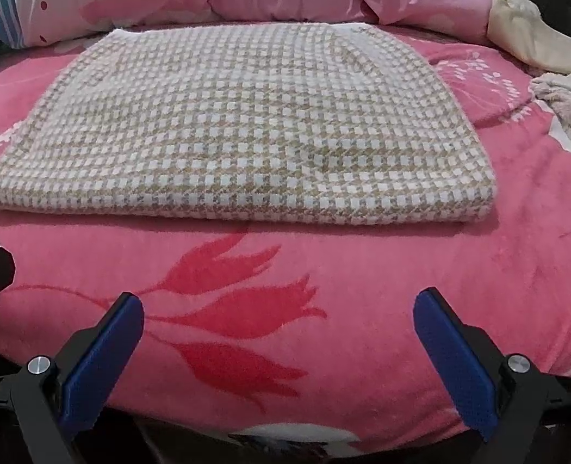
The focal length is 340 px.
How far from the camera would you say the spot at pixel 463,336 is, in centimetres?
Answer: 8.3 cm.
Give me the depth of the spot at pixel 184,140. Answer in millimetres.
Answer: 242 mm.
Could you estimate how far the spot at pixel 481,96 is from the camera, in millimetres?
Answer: 361 mm.
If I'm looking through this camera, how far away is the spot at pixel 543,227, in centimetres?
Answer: 23.5 cm.
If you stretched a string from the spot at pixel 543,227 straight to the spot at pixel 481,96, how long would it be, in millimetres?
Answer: 218 mm.
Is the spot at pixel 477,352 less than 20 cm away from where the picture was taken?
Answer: Yes.
